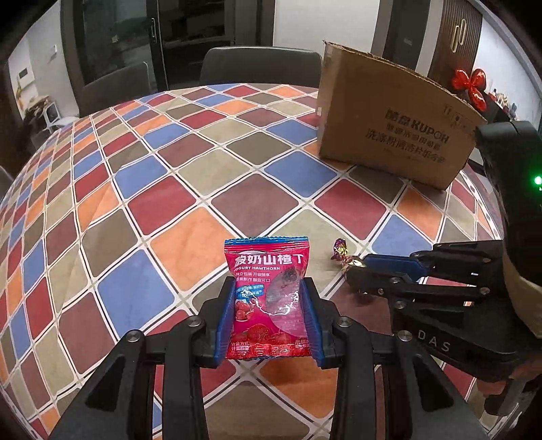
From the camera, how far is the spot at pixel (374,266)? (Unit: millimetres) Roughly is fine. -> 153 mm.
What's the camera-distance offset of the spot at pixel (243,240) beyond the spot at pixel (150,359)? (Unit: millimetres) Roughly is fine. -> 74 mm.
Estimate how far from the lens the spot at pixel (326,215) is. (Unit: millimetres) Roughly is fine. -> 207 mm.
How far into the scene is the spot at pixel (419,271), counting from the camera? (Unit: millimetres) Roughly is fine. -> 122 mm.
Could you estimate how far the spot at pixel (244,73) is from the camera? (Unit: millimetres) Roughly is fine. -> 488 mm.
